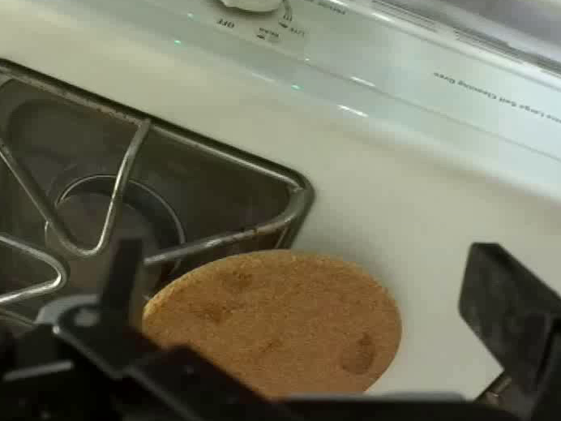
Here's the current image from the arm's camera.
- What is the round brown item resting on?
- The round brown item is resting on a white stove top, partly over the burner area.
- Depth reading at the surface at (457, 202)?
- 14.5 in
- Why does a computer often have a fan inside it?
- A fan moves air through the computer to keep its parts from overheating.
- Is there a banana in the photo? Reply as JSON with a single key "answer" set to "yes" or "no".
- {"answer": "no"}
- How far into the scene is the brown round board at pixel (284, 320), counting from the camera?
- 16.2 in
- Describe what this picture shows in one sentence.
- A round brown cork-like item lies on a white gas stove beside a metal burner grate, with dark gripper parts in the foreground.
